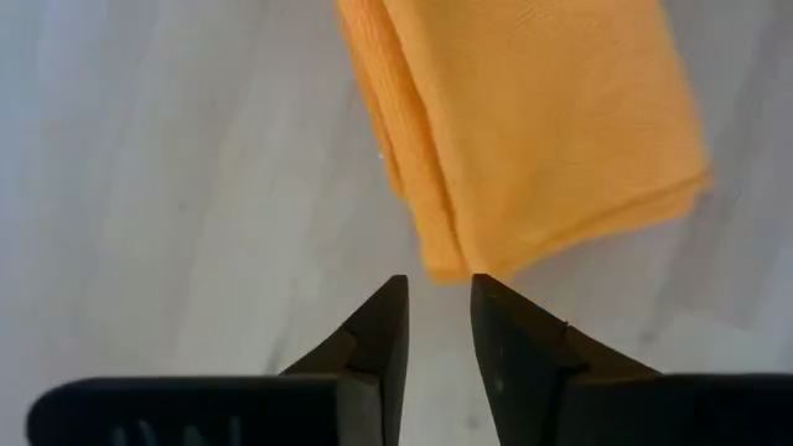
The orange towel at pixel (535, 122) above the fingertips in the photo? Yes.
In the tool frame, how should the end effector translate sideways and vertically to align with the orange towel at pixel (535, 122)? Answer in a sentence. You'd move 3.6 cm right and 4.3 cm up.
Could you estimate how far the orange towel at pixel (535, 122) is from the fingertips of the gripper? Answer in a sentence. The fingertips are 7.1 cm from the orange towel.
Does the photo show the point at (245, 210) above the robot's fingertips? Yes.
